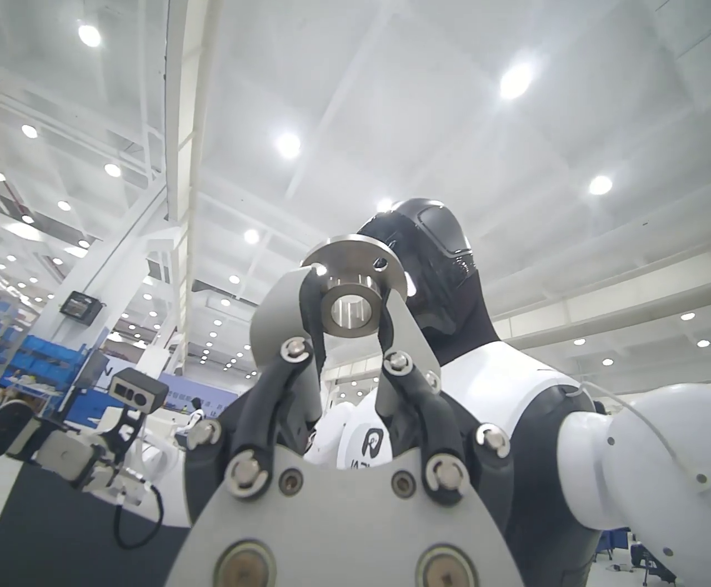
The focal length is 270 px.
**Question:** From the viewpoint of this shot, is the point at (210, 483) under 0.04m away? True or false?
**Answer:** False.

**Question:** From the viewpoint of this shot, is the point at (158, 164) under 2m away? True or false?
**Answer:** False.

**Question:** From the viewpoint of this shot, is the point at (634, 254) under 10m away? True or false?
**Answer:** True.

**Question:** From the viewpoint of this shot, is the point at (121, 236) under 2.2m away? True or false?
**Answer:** False.

